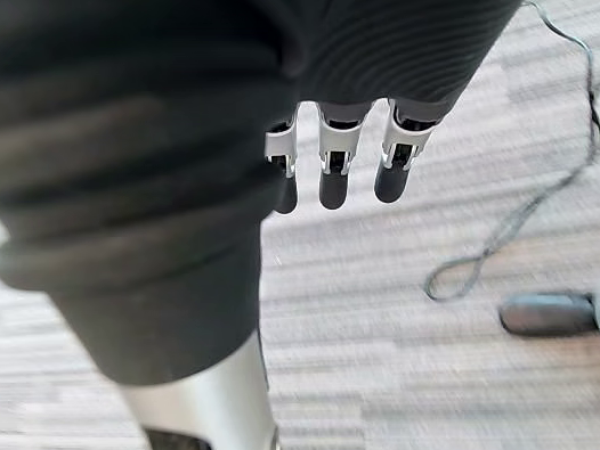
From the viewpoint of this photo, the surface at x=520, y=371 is 46.7 cm away.
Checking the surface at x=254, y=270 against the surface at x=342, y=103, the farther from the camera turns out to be the surface at x=342, y=103.
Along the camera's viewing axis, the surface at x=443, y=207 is 55.8 cm out.
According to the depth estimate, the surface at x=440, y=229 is 55.2 cm from the camera.
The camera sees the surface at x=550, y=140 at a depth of 52.3 cm.
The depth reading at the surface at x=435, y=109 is 11.3 cm.
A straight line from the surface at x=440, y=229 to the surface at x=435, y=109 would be 47.8 cm long.
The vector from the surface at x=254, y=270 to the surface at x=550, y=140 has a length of 61.9 cm.
